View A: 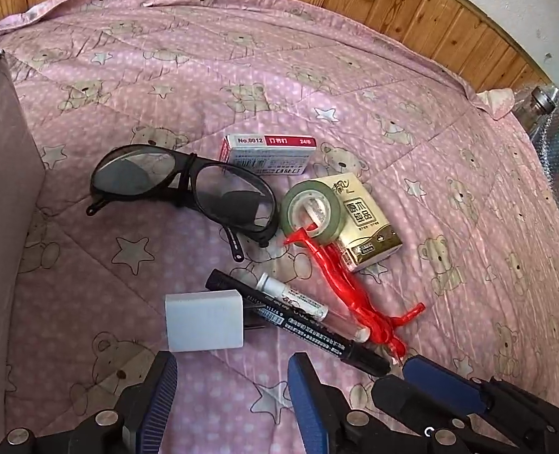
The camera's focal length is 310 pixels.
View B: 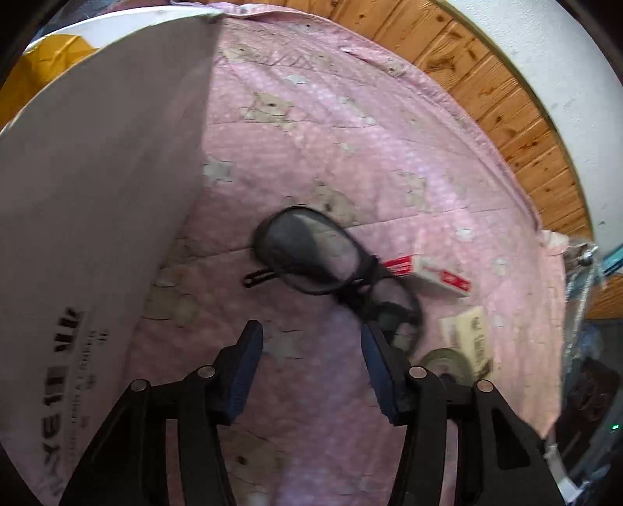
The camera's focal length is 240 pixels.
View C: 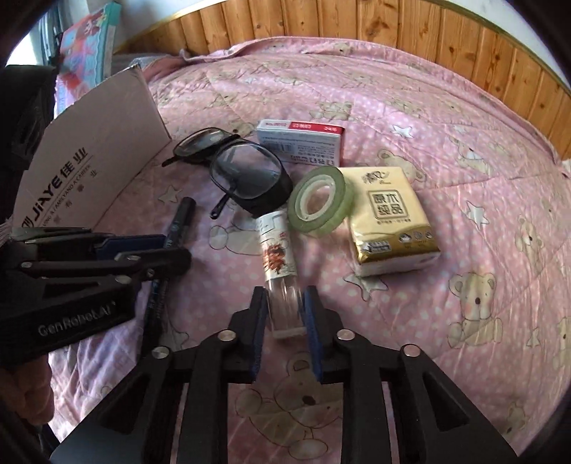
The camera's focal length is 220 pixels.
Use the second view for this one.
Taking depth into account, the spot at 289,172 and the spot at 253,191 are 36 mm apart.
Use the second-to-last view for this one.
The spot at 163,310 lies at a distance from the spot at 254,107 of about 194 mm.
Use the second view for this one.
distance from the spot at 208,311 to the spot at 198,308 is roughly 6 mm
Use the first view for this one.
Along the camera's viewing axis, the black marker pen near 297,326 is 182 mm out.
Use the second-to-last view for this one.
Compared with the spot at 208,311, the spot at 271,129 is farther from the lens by 61 mm.
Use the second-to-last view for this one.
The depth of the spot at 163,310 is 116 mm.
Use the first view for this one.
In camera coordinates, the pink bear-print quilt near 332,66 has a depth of 425 mm.
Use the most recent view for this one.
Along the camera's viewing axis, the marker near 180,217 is 155 mm out.
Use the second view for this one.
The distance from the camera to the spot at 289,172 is 179 mm.
